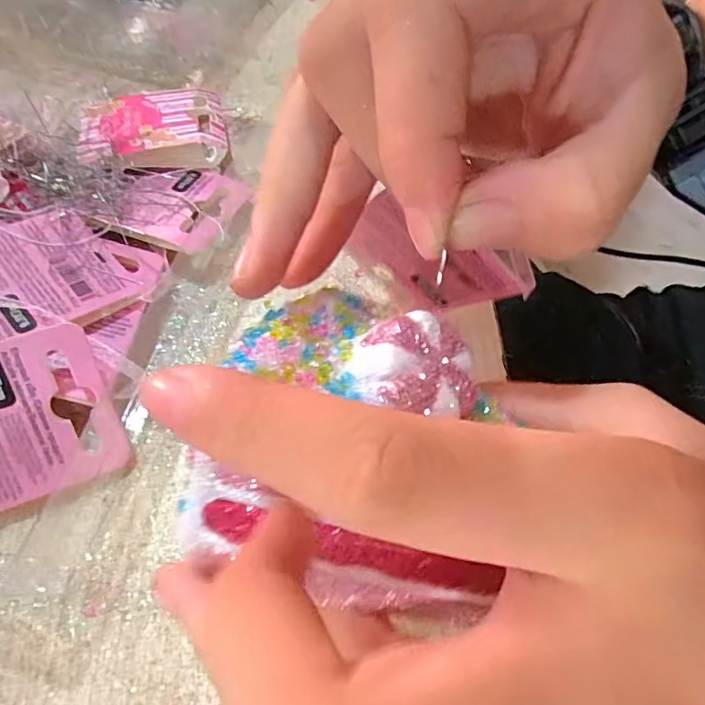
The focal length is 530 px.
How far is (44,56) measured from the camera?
0.251 meters

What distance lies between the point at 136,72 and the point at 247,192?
0.101 metres

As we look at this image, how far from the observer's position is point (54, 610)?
14.2 centimetres

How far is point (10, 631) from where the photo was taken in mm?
138

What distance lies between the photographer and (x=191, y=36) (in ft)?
0.861

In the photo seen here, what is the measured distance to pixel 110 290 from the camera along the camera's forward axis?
0.560 feet

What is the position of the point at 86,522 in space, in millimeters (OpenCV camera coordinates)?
(-76, 49, 153)

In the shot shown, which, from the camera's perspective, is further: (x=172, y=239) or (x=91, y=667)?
(x=172, y=239)

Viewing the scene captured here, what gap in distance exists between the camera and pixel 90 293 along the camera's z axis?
0.549 feet

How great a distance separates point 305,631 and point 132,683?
92 millimetres

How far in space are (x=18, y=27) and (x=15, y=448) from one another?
8.67 inches

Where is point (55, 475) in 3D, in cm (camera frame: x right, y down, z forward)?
(-8.4, 3.5, 15.1)

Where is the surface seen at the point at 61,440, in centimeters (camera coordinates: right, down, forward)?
(-8.3, 2.5, 15.1)

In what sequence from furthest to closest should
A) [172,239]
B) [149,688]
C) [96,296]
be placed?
[172,239] → [96,296] → [149,688]

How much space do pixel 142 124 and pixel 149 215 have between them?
0.157ft

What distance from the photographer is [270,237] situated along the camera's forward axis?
0.117m

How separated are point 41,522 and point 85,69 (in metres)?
0.208

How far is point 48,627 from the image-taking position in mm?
140

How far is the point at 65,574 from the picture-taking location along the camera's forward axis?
14.6 cm

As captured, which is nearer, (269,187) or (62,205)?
(269,187)

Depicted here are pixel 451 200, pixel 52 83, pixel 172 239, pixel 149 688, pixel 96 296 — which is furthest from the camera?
pixel 52 83

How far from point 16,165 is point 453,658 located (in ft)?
0.707
